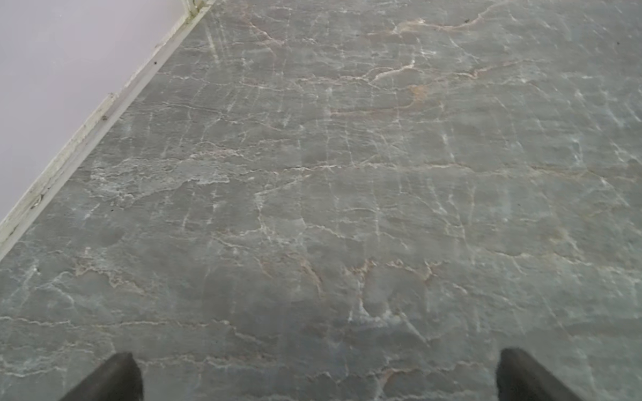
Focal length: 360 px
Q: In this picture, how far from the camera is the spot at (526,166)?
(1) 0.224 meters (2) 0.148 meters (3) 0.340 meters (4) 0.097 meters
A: (1)
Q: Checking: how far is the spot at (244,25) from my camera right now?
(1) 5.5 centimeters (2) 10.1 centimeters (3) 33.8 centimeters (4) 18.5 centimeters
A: (3)
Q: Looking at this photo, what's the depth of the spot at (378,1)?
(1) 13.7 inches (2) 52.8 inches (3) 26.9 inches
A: (1)
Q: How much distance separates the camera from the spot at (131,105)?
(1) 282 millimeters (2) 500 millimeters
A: (1)
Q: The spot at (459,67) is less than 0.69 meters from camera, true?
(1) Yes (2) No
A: (1)
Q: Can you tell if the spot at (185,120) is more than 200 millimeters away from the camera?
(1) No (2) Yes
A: (2)
